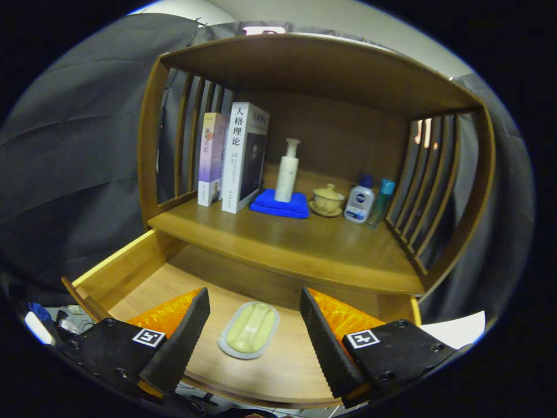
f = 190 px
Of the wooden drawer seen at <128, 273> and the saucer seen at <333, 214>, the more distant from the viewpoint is the saucer.
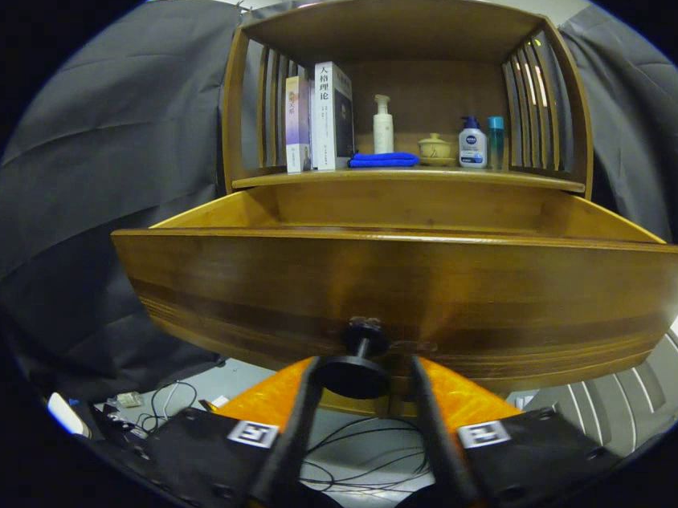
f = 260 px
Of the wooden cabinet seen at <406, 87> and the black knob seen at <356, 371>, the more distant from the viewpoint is the wooden cabinet.
